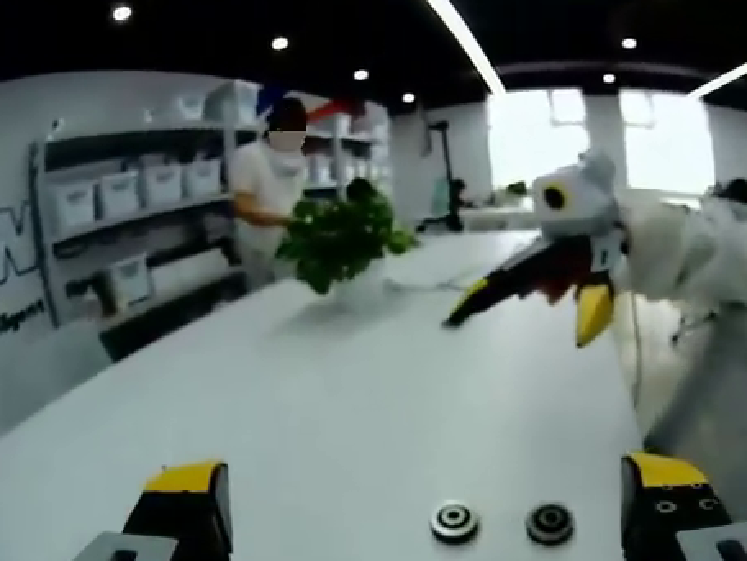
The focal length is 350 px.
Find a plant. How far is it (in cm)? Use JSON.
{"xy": [336, 237], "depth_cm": 79.4}
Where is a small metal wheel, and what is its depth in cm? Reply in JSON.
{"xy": [456, 524], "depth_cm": 26.1}
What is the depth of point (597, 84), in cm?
403.3
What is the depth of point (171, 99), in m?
1.57
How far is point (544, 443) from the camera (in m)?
0.37
